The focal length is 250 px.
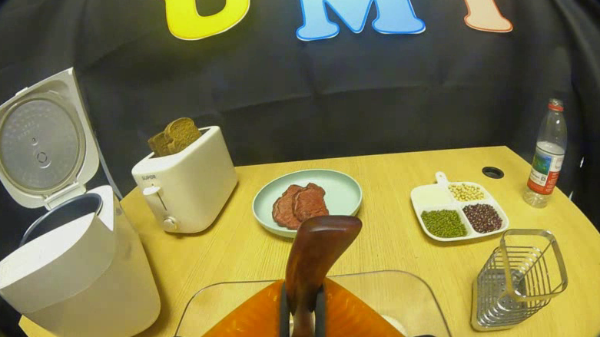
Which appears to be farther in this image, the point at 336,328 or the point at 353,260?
the point at 353,260

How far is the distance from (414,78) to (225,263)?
634 mm

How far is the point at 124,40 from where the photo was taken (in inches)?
22.22

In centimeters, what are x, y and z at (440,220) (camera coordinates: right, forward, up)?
(22.3, 33.9, -9.2)

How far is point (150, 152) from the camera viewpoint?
0.767 meters

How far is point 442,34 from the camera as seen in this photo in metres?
0.476

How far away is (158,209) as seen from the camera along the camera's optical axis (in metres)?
0.386

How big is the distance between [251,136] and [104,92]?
604 millimetres

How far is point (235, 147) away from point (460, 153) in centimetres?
64.1

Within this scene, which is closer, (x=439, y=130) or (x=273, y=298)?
(x=273, y=298)

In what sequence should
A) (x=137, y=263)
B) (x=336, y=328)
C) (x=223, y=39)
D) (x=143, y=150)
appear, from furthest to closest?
(x=143, y=150) > (x=223, y=39) > (x=137, y=263) > (x=336, y=328)

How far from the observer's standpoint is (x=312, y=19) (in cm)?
53.0

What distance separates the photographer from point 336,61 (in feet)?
1.889

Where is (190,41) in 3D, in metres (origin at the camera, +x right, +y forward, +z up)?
(-0.319, 0.588, 0.427)

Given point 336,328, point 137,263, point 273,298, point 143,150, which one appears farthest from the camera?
point 143,150

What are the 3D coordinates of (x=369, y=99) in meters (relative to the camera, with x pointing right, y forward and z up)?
(0.180, 0.608, 0.206)

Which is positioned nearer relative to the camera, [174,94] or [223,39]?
[223,39]

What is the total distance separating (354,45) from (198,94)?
1.532ft

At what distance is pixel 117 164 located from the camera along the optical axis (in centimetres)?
78.0

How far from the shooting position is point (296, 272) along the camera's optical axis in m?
0.108

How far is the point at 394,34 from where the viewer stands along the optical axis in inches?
20.07

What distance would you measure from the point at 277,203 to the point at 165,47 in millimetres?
638

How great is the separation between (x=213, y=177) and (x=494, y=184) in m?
0.581
